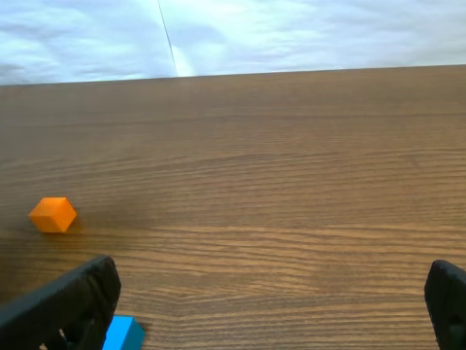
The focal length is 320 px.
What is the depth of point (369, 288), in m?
0.26
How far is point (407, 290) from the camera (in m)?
0.26
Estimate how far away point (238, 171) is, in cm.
39.1
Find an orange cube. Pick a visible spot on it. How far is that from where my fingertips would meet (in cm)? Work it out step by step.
Where the fingertips would meet: pixel (272, 276), depth: about 9.9 cm
Orange cube: pixel (53, 214), depth: about 32.2 cm
Ahead = object depth - fingertip depth = 32.2 - 9.9 = 22.3 cm
Right of the fingertips: about -22.2 cm
Down from the fingertips: about 0.6 cm
Distance = sqrt(ahead^2 + right^2 + down^2) = sqrt(22.3^2 + (-22.2)^2 + 0.6^2) = 31.5 cm
